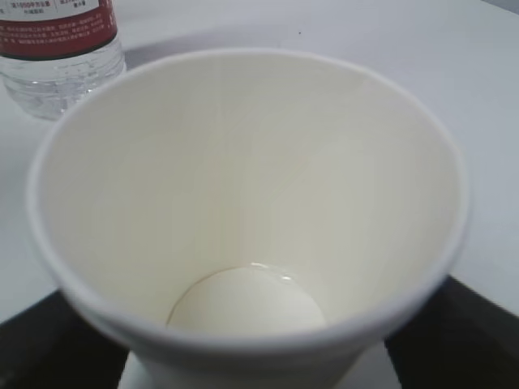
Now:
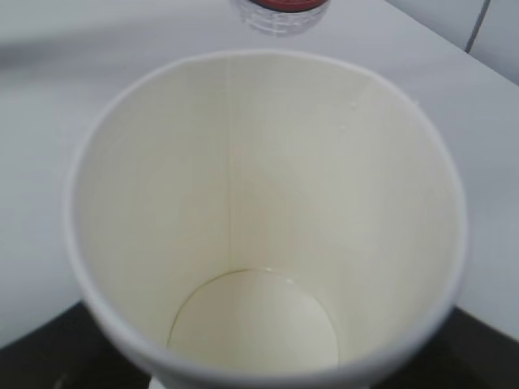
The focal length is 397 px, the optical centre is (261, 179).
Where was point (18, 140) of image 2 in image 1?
out of view
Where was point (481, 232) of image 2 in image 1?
[422, 62]
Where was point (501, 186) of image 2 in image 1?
[428, 36]
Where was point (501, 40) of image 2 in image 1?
out of view
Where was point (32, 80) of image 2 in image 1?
out of view
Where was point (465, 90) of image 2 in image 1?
out of view
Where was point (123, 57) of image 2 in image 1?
out of view
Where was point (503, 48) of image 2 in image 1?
out of view
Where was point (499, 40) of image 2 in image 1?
out of view
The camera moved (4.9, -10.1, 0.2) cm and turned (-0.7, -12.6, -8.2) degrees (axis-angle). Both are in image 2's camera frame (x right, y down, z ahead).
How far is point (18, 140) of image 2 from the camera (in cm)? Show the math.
Same point in image 1: out of view, so can't triangulate
Depth by eye ≈ 32.8 cm
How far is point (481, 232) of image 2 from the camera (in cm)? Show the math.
Same point in image 1: (422, 62)
Lens distortion: small
Without the rotation = (422, 62) rotated by (0.7, 12.6, 8.2) degrees = (555, 75)
Shift in y = 75 - 232 = -157 px
Pixels from centre = 75 - 179 = -104 px
Depth = (focal length × move down - pixels from centre × move ahead) / shift = (397 × (-10.1) - (-104) × 0.2) / (-157) = (-4009.7 - (-20.8)) / (-157) = -3988.9 / (-157) = 25.4 cm
